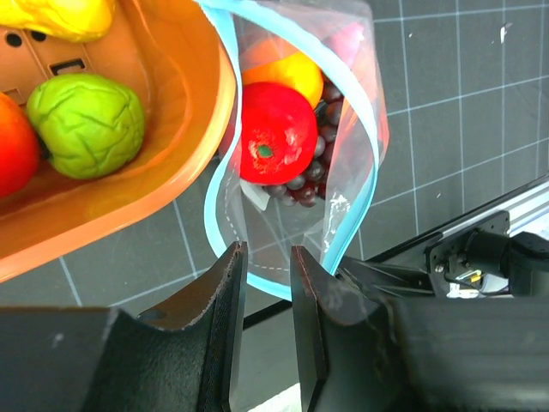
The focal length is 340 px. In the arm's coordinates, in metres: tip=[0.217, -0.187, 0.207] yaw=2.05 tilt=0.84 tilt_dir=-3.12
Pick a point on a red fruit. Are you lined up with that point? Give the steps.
Red fruit: at (277, 142)
Where the gripper would land if lowered vertically: (177, 199)
Gap right in the picture ≈ 0.047 m
Gap up in the picture ≈ 0.050 m
Picture right, in the arm's axes = (cos(yaw), sin(yaw)) = (cos(2.05), sin(2.05)) = (-0.461, 0.887)
Picture up, in the arm's axes = (-sin(yaw), cos(yaw)) = (-0.887, -0.461)
Move = gap right · picture right + gap up · picture up = 0.047 · (-0.461, 0.887) + 0.050 · (-0.887, -0.461) = (-0.066, 0.019) m
Goal = tip + move = (0.217, -0.187) + (-0.066, 0.019) = (0.151, -0.168) m
Length of the move = √((-0.066)² + 0.019²) = 0.069 m
Lined up (within 0.02 m)? 0.069 ≥ 0.02, so no
